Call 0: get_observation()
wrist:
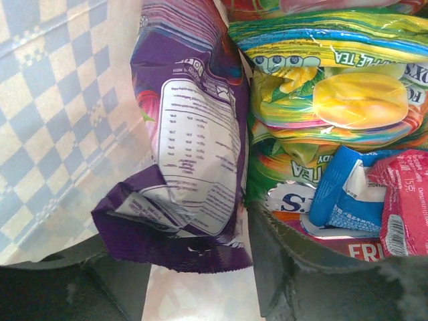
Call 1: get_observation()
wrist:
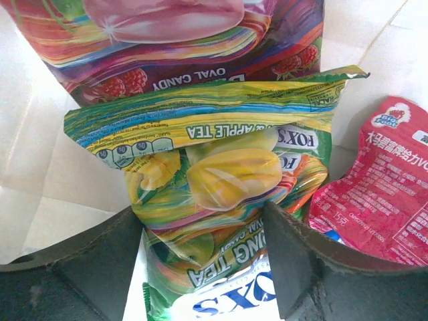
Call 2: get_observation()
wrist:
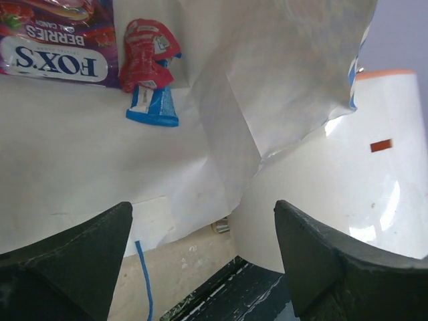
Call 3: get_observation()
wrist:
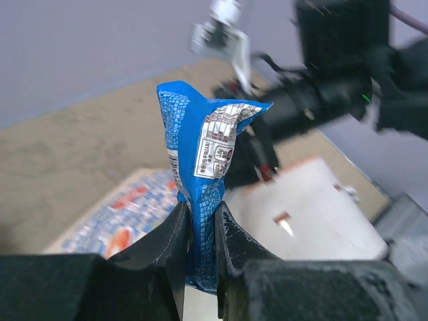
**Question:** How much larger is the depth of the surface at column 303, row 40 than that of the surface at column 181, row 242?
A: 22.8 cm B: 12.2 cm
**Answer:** B: 12.2 cm

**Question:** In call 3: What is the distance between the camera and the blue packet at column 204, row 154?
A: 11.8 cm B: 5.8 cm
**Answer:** A: 11.8 cm

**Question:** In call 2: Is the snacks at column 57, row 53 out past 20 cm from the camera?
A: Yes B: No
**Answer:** A: Yes

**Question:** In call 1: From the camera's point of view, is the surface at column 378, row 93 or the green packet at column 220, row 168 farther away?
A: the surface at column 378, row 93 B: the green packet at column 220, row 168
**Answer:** A: the surface at column 378, row 93

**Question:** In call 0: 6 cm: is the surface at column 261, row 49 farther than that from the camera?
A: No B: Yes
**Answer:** B: Yes

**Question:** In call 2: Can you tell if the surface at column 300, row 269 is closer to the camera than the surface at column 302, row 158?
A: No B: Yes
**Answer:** B: Yes

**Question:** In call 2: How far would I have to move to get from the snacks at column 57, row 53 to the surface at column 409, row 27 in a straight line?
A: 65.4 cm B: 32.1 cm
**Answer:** A: 65.4 cm

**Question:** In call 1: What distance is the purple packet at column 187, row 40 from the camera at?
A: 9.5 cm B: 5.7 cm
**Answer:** A: 9.5 cm

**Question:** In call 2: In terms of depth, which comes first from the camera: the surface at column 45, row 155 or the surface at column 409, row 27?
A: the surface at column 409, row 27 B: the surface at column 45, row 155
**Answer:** B: the surface at column 45, row 155

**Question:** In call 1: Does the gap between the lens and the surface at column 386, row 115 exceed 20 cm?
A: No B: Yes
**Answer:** A: No

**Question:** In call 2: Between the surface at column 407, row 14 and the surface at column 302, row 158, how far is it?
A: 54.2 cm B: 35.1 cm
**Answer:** A: 54.2 cm

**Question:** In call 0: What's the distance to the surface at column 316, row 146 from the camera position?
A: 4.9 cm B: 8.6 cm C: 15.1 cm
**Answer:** C: 15.1 cm

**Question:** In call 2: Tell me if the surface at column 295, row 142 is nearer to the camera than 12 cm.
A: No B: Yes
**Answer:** A: No

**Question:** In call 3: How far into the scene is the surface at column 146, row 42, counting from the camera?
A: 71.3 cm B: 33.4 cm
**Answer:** A: 71.3 cm

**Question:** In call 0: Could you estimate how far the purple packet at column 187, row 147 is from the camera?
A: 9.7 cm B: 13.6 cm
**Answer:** A: 9.7 cm

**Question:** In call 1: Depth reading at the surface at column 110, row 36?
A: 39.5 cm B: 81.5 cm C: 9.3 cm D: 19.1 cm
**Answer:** C: 9.3 cm

